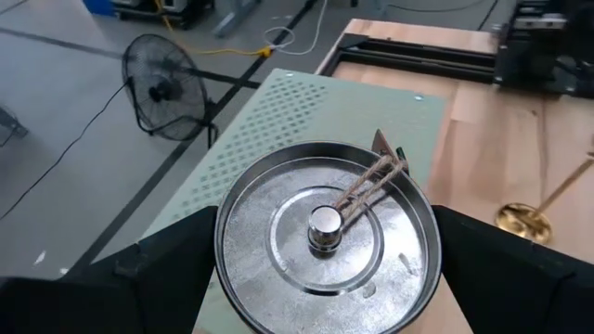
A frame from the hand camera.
Question: What depth would a depth sensor at the camera report for the lid knob? A rough figure will do.
Answer: Around 10 centimetres

Question: Depth to the round silver-lidded tin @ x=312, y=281, please. A rough figure will do.
Answer: Around 10 centimetres

